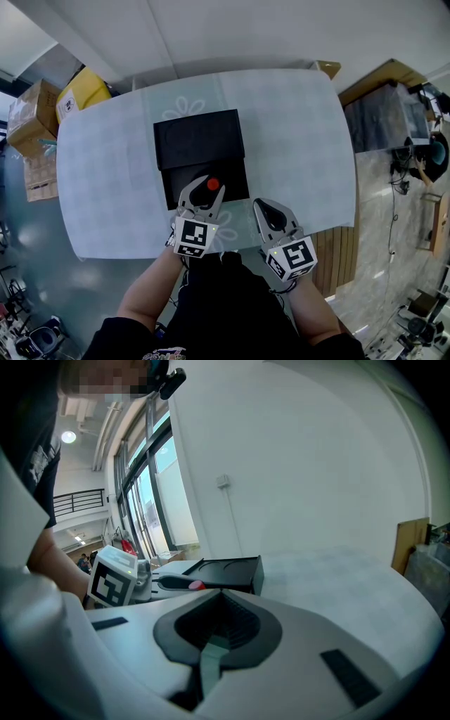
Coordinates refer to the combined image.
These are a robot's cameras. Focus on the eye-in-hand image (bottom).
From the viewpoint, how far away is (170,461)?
1279 millimetres

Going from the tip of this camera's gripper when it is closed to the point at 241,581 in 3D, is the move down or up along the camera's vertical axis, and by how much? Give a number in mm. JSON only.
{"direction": "down", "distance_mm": 49}

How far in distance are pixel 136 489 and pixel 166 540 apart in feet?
4.746

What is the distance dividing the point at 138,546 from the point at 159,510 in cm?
157.1

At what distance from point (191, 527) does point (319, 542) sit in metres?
1.375

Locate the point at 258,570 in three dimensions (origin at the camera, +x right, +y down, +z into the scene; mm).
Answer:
(87, 84, 264)

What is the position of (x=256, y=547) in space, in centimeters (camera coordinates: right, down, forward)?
(22.4, 6.5, 74.5)

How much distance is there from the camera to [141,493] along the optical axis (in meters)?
1.737

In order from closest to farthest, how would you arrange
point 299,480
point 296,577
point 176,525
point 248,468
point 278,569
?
point 296,577 < point 278,569 < point 299,480 < point 248,468 < point 176,525

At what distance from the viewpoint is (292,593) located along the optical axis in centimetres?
22.3

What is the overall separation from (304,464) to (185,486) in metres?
0.898

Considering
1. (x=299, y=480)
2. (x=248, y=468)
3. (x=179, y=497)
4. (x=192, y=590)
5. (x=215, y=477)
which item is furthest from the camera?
(x=179, y=497)

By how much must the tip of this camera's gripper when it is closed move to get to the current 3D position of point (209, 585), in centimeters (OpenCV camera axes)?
(-3.2, 6.8, 15.2)

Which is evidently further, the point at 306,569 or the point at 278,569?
the point at 278,569

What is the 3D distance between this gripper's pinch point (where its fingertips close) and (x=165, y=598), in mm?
97

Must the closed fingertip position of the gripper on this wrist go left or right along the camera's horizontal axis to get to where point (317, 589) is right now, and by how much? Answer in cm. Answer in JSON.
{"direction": "right", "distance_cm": 23.8}

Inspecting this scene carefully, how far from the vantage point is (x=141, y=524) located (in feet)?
6.388

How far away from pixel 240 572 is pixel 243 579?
0.134 ft

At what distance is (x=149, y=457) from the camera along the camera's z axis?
1310 mm

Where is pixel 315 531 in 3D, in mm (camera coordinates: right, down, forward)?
(556, -40, 540)

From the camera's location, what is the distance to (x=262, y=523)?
67.8cm

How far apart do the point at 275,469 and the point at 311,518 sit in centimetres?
37.3

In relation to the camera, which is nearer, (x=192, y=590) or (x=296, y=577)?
(x=192, y=590)

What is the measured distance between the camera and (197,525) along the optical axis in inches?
35.48

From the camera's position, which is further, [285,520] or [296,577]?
[285,520]

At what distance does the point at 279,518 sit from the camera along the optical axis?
622 mm

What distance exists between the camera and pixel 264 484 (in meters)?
0.604
